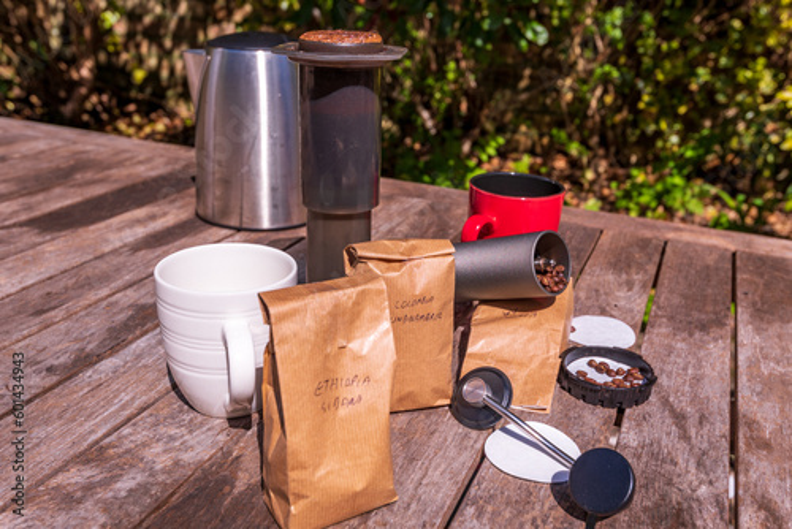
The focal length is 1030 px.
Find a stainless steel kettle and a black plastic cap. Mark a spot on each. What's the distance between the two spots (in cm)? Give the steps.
Stainless steel kettle: pixel (246, 132), depth ≈ 101.7 cm
Black plastic cap: pixel (602, 391), depth ≈ 77.9 cm
Offset across the image ≈ 38.0 cm
Depth offset = 101.7 - 77.9 = 23.8 cm
Distance = √(offset across the image² + depth offset²) = √(38.0² + 23.8²) = 44.8 cm
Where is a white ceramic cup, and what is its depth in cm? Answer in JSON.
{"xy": [219, 322], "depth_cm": 70.2}
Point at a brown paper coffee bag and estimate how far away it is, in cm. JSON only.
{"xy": [415, 314], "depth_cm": 74.8}
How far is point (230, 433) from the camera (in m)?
0.74
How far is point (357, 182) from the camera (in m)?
0.83
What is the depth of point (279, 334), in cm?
63.7
